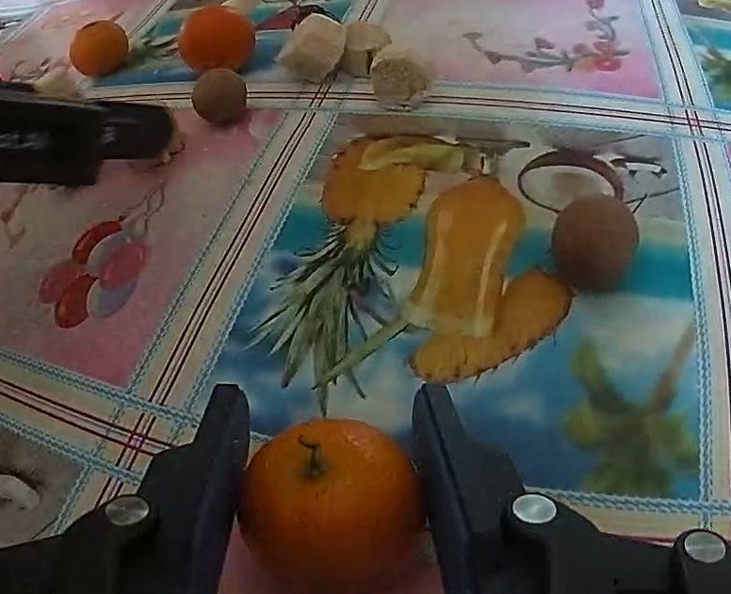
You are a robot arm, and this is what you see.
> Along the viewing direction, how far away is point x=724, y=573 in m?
0.060 m
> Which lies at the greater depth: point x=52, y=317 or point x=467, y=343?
point x=52, y=317
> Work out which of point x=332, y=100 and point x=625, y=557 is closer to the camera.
point x=625, y=557
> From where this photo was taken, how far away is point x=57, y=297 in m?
0.169 m
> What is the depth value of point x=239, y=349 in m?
0.148 m
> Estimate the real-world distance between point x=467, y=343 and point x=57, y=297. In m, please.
0.127 m
